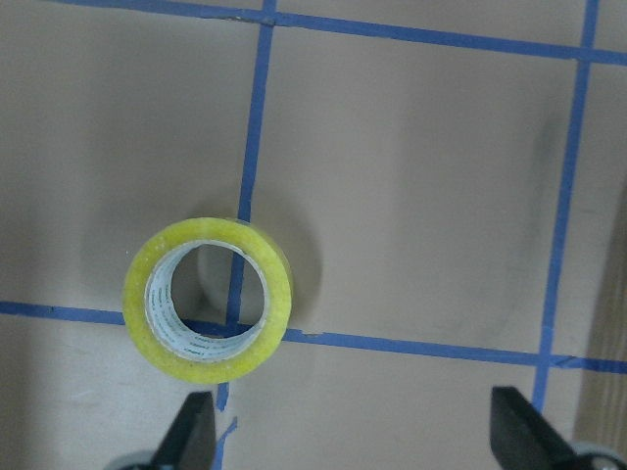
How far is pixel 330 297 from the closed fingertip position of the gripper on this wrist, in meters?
0.19

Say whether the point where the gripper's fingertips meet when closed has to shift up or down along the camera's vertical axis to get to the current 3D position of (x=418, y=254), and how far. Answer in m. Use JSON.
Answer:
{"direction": "up", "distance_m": 0.044}

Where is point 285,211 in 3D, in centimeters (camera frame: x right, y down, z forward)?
(-2.2, -1.9, 34.5)

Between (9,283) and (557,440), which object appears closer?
(557,440)

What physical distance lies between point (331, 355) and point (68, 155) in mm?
250

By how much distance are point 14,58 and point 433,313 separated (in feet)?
1.21

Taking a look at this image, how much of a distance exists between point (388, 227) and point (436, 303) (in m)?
0.07

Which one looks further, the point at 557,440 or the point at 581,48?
the point at 581,48

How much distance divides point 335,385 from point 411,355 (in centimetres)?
6.3

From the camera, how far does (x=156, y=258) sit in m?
0.30

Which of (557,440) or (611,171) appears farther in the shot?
(611,171)

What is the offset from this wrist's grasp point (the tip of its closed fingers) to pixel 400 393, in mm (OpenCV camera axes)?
(54, 64, 192)

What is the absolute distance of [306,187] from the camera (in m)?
0.34

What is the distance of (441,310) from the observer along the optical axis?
0.35m

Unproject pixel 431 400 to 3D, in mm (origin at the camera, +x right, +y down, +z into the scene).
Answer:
(91, 128, 353)

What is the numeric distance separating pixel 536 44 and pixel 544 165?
0.09m

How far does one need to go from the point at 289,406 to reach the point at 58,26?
0.34 m

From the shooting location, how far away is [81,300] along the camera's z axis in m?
0.35

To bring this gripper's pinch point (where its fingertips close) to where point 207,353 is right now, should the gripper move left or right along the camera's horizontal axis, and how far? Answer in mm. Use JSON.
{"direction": "left", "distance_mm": 86}

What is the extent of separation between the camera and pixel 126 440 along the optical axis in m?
0.35

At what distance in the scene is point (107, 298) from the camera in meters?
0.35

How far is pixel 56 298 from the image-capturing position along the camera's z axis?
0.34m

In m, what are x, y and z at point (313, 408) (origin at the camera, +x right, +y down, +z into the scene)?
(-0.001, 0.134, 0.352)

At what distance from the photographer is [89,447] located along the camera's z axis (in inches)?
13.84

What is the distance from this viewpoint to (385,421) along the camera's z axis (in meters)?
0.35
